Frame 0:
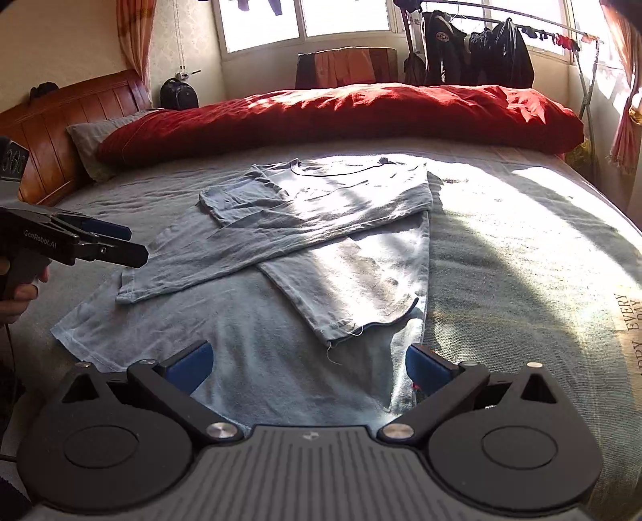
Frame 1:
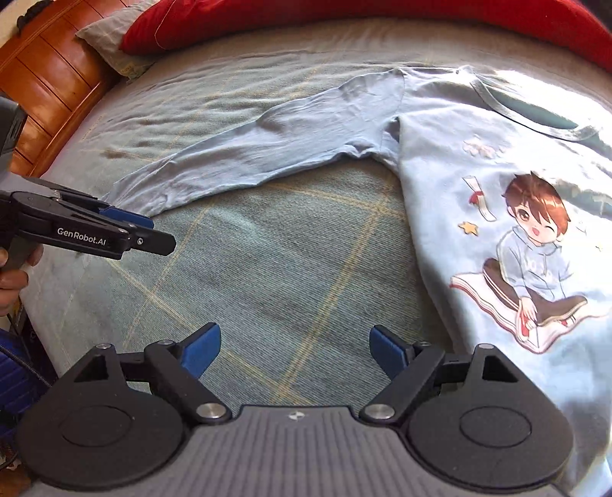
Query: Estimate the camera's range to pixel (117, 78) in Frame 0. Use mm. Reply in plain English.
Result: Roughly 1179 mm.
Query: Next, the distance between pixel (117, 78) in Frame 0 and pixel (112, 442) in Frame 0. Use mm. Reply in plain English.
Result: Roughly 1969 mm in a straight line.
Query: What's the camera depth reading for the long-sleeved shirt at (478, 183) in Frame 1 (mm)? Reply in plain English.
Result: Approximately 180 mm.
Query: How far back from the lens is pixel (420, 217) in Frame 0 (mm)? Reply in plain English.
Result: Close to 328 mm.
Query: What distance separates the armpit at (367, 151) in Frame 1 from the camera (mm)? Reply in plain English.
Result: Around 223 mm.
